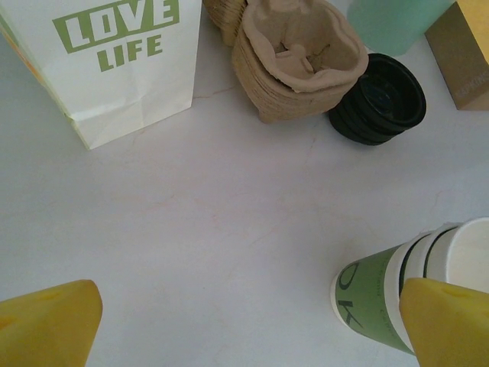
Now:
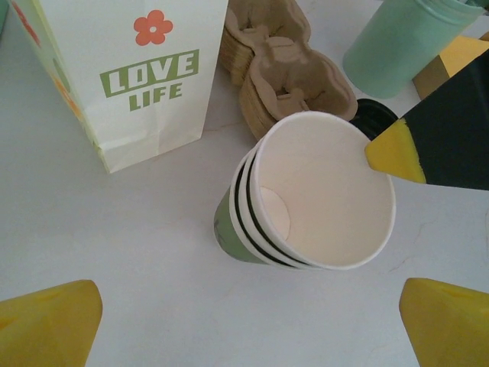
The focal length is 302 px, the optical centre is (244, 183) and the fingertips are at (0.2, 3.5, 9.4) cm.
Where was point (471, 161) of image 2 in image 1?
out of view
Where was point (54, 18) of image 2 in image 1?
out of view
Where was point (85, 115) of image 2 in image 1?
[45, 76]
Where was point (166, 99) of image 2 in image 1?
[143, 56]
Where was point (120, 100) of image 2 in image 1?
[86, 57]
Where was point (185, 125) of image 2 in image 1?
[171, 91]
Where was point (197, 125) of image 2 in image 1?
[185, 91]
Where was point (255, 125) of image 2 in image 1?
[251, 86]
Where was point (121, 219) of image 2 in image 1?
[106, 201]
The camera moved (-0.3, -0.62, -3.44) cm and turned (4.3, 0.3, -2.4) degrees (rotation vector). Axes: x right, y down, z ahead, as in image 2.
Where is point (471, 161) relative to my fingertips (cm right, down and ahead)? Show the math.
Match in image 1: out of view, so can't triangulate
Estimated depth ≈ 13.2 cm
Right of the camera = (x − centre x) × depth / focal length = (471 − 244) × 13.2 / 302 = 9.9 cm
Down from the camera = (y − centre y) × depth / focal length = (161 − 183) × 13.2 / 302 = -1.0 cm
Offset = (right, down, depth) − fingertips = (9.9, -1.0, 13.2) − (0.2, 3.5, 9.4) = (9.7, -4.5, 3.8) cm
Between the fingers? no
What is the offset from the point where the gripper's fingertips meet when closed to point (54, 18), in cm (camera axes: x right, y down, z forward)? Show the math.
Match in image 1: out of view, so can't triangulate
Estimated depth ≈ 15.1 cm
Right of the camera ≈ -9.7 cm
Down from the camera ≈ -8.3 cm
Offset = (right, down, depth) − fingertips = (-9.7, -8.3, 15.1) − (0.2, 3.5, 9.4) = (-9.9, -11.8, 5.7) cm
Between the fingers? no
